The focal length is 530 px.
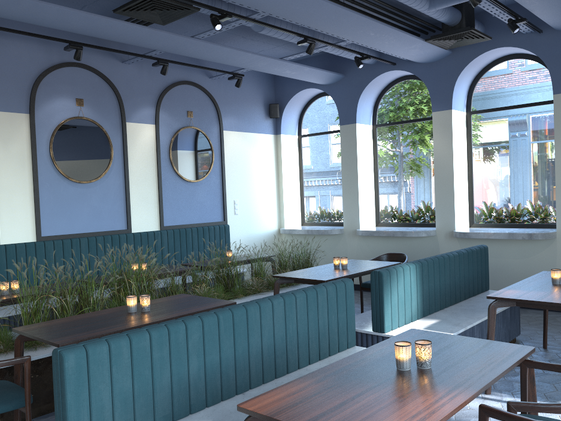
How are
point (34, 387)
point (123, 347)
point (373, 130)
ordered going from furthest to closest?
point (373, 130) → point (34, 387) → point (123, 347)

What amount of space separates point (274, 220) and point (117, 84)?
365cm

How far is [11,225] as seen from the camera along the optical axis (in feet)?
20.3

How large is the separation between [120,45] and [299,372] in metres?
5.60

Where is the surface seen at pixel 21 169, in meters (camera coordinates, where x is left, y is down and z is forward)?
(3.07, -0.48, 6.28)

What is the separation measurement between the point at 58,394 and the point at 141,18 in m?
4.20

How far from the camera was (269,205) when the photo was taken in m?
9.45

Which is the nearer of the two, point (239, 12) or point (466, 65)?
point (239, 12)

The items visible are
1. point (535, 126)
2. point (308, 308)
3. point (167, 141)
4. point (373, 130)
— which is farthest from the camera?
point (373, 130)

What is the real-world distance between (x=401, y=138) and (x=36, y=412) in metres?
6.45

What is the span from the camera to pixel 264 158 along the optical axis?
9365 millimetres

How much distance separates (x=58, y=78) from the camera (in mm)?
6639

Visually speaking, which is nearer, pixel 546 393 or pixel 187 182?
pixel 546 393

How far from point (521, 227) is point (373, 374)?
18.7 ft

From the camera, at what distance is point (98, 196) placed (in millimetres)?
7011

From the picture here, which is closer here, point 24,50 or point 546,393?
point 546,393

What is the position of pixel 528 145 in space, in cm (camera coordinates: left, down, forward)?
(-336, -88, 720)

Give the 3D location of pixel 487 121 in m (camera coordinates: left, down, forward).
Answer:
(-2.94, -1.26, 7.56)

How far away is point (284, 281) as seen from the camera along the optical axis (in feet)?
18.1

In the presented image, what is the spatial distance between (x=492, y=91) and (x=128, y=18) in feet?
16.5

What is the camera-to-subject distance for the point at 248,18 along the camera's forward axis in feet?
18.5

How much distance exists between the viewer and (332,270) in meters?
5.72

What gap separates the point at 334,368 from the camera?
99.0 inches
